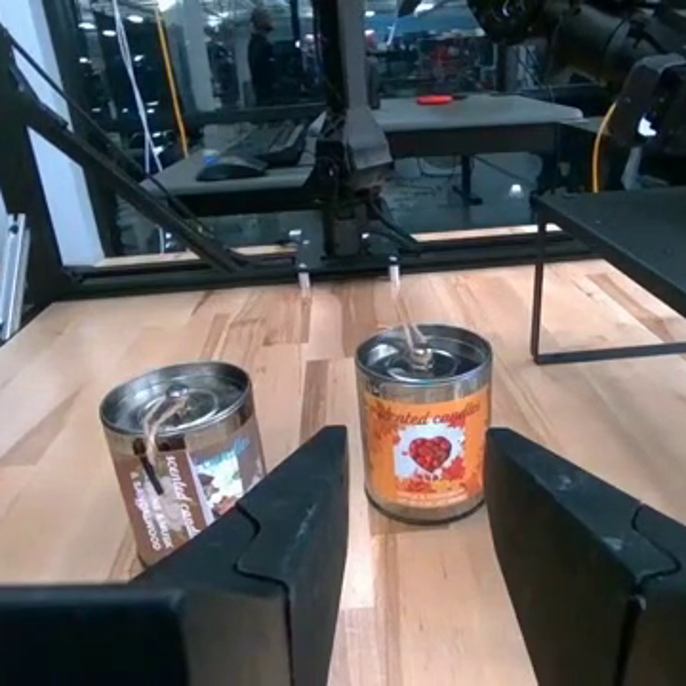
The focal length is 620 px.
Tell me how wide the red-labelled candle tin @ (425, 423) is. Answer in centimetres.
6.9
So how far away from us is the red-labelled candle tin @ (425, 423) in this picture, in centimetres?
32.5
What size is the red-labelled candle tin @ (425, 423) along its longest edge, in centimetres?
11.3
